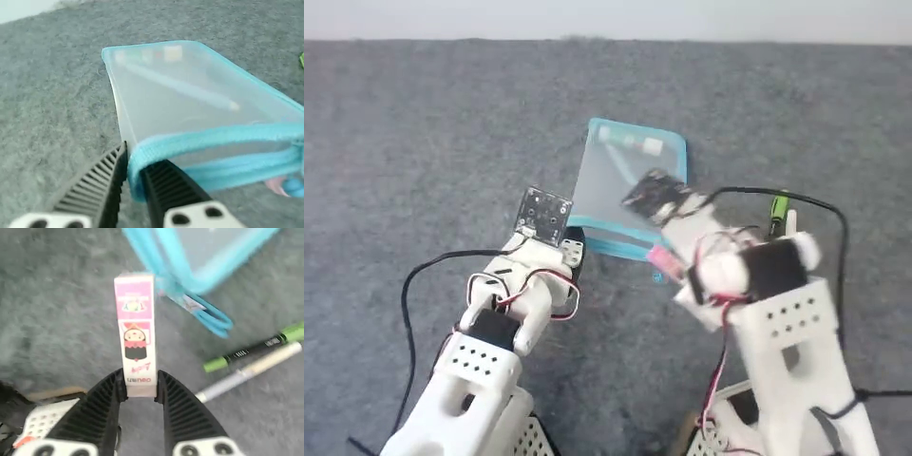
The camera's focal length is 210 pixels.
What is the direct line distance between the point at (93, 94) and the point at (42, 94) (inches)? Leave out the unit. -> 2.5
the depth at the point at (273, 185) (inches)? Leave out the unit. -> 7.1
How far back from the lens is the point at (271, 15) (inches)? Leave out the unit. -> 11.9
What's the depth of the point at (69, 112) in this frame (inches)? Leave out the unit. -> 9.5
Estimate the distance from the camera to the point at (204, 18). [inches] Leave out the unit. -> 12.3
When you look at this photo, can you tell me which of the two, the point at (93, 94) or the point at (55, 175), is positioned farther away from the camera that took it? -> point at (93, 94)
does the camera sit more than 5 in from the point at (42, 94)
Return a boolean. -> True
